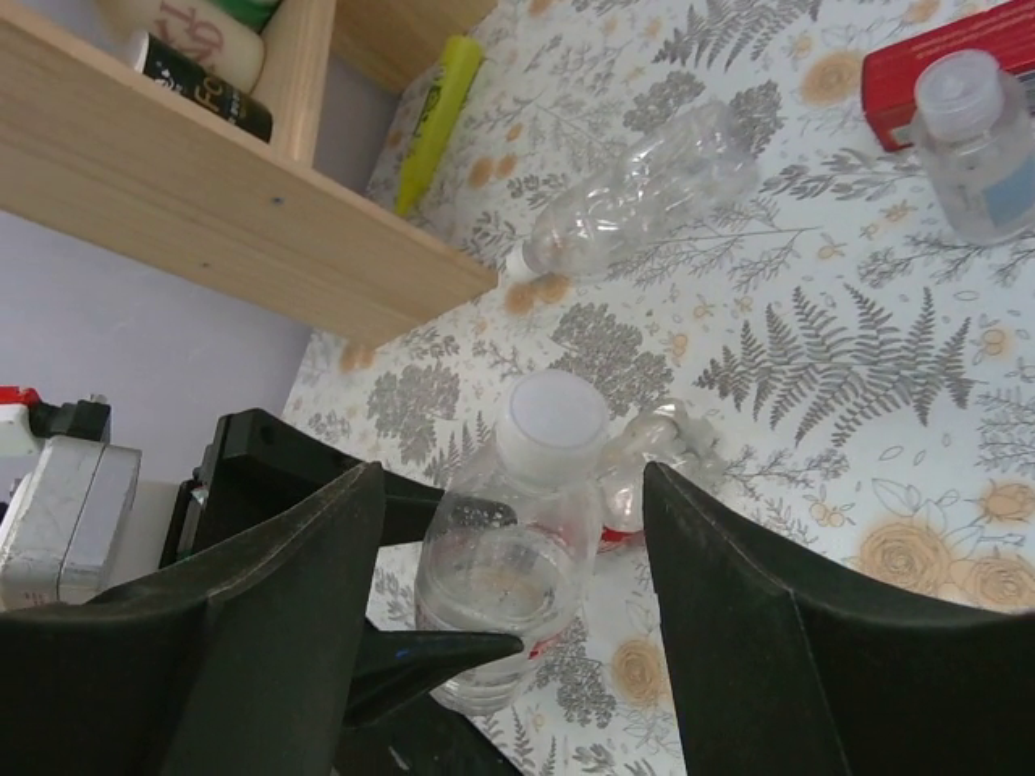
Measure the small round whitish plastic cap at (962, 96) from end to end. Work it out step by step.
Physical span ~ 3.3 cm
Edge pixels: (944, 59), (980, 131)
Span in the image = sqrt((980 - 944)**2 + (131 - 59)**2) = 80 px
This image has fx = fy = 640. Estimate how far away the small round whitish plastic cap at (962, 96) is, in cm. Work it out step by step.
Depth = focal length * physical span / span in the image = 640 * 3.3 / 80 = 26.4 cm
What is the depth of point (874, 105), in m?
0.346
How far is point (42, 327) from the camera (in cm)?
67.9
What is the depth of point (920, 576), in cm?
31.5
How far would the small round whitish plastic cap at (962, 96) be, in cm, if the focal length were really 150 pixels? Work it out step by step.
Depth = focal length * physical span / span in the image = 150 * 3.3 / 80 = 6.2 cm
